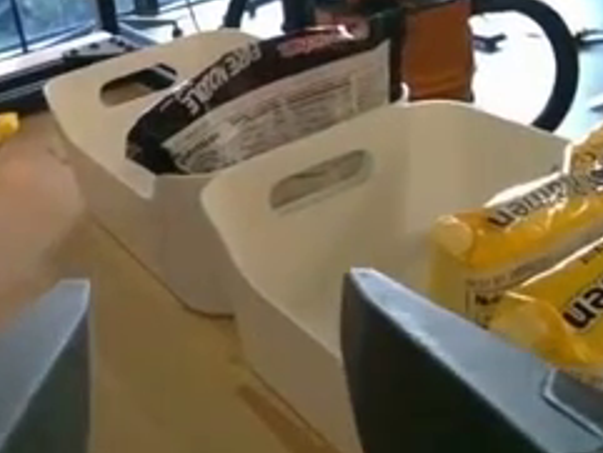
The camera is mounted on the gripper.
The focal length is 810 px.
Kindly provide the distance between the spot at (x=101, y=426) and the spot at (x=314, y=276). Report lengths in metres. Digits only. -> 0.125
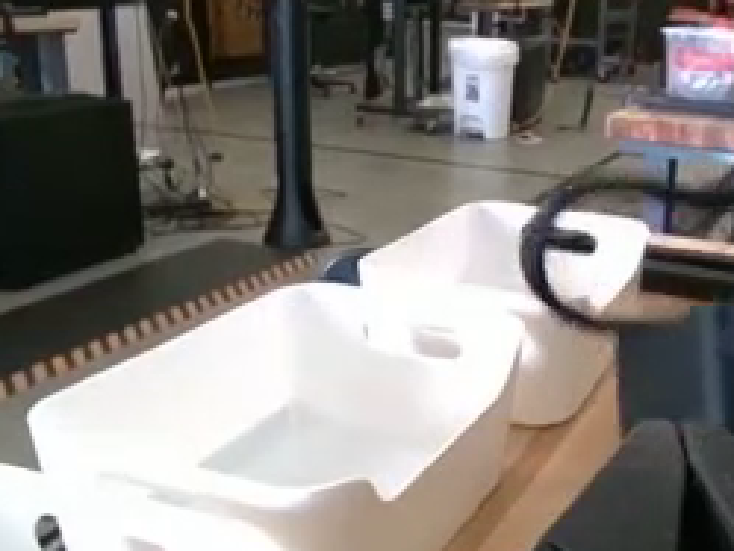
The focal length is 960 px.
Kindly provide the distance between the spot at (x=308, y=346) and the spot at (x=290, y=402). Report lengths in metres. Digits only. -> 0.032
